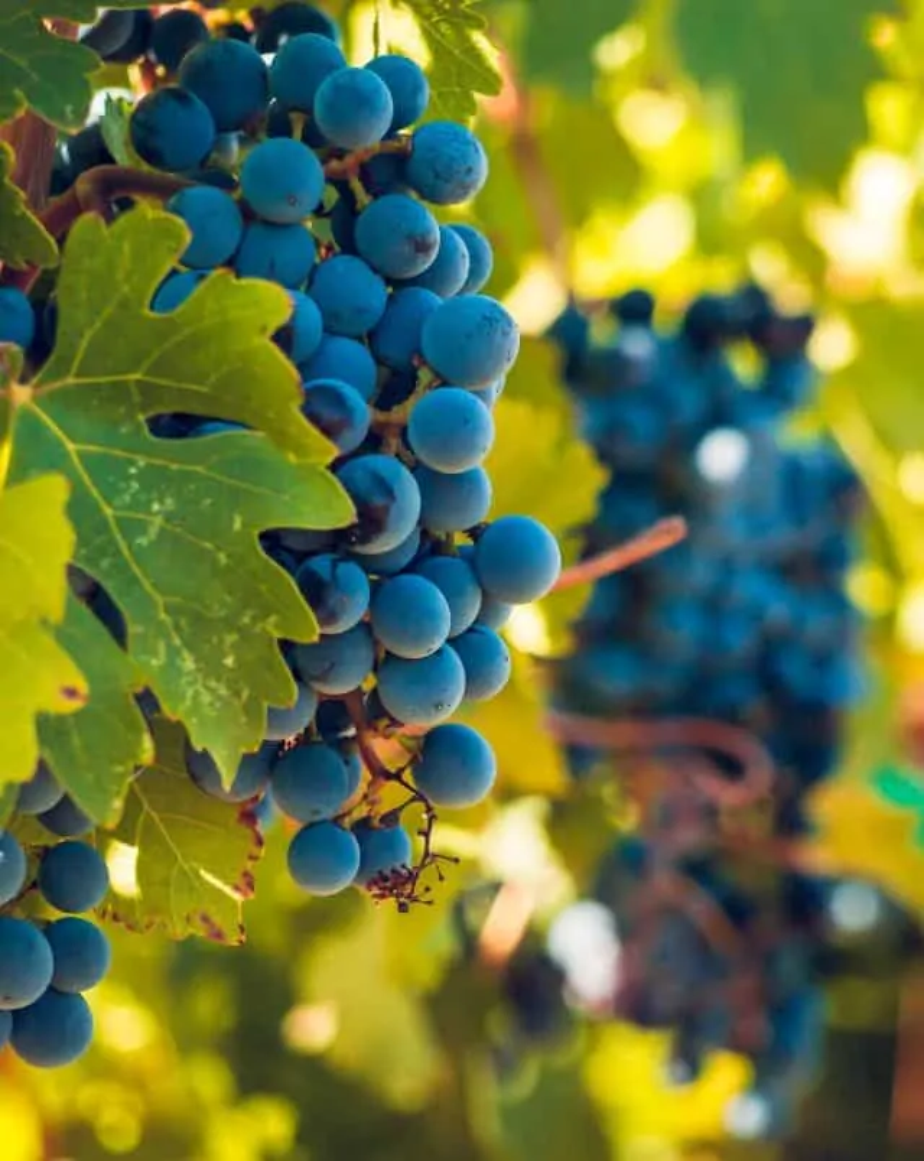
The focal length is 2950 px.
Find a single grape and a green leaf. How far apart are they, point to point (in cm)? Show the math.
Single grape: pixel (469, 340), depth ~ 43.9 cm
Green leaf: pixel (100, 722), depth ~ 41.7 cm
Offset in the image plane ~ 7.6 cm
Depth offset = 43.9 - 41.7 = 2.2 cm
Total distance = sqrt(offset in the image plane**2 + depth offset**2) = sqrt(7.6**2 + 2.2**2) = 7.9 cm
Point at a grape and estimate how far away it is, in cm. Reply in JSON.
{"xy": [380, 501], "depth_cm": 43.0}
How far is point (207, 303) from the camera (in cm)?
43.0
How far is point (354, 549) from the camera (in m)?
0.434
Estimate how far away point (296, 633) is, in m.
0.423
